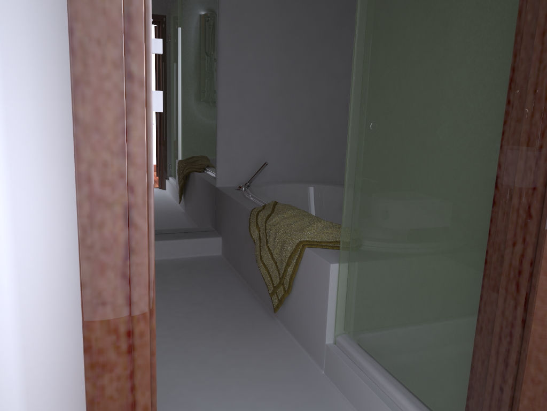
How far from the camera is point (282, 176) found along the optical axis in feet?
11.7

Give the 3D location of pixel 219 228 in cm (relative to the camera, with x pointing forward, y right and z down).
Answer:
(336, -38, 16)

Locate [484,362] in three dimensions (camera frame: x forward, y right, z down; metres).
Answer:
(1.04, 0.46, 0.34)

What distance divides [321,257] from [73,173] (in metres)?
1.37

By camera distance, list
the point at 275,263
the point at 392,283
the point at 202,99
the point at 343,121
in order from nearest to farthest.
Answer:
the point at 392,283
the point at 275,263
the point at 202,99
the point at 343,121

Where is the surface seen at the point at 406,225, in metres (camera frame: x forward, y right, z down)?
(1.44, 0.40, 0.06)

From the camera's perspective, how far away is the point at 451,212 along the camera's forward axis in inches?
49.7

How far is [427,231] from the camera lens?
135 centimetres

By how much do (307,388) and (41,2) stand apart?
158 cm

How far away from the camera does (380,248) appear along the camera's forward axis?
158cm

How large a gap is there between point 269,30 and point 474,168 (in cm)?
247

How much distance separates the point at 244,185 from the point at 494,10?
2.34 m

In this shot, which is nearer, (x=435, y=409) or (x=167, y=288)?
(x=435, y=409)

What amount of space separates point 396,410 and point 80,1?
4.57 ft

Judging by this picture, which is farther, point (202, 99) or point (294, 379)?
point (202, 99)

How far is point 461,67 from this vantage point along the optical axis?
1207mm

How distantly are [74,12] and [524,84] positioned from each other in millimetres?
810

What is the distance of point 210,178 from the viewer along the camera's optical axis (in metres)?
3.35

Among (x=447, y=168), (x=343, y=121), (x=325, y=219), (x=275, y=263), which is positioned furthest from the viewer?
(x=343, y=121)

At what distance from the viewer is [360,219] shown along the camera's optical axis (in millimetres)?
1692

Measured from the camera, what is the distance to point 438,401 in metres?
1.33

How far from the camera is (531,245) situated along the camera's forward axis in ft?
2.89

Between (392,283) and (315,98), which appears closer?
(392,283)
